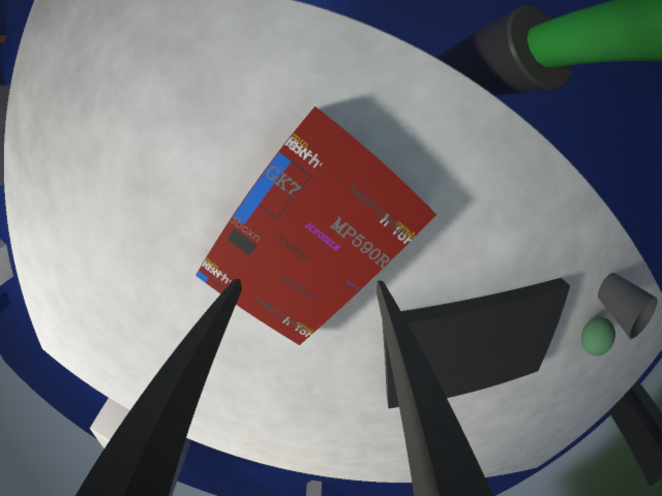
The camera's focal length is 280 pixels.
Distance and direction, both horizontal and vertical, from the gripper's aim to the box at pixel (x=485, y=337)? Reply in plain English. The end effector points straight at the box at pixel (x=485, y=337) after shifting 20.0 centimeters right and 15.2 centimeters down.
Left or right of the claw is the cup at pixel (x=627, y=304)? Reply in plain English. To line up with the cup at pixel (x=627, y=304), the gripper must shift right.
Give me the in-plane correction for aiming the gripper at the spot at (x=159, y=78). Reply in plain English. You point straight at the spot at (x=159, y=78) after moving 15.8 centimeters left and 13.8 centimeters up.
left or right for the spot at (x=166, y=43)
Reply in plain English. In the photo, the spot at (x=166, y=43) is found to the left of the gripper.
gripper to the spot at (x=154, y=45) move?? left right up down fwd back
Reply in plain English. Reaching the spot at (x=154, y=45) means the fingers travel 16.6 centimeters left, 17.6 centimeters up and 14.4 centimeters forward.
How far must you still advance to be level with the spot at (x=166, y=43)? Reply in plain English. Measured along the approach axis, the fingertips are short of the spot at (x=166, y=43) by 14.4 centimeters.
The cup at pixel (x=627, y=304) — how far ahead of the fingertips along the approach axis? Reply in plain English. Projected onto the approach axis, the distance from the fingertips to the cup at pixel (x=627, y=304) comes to 6.1 centimeters.
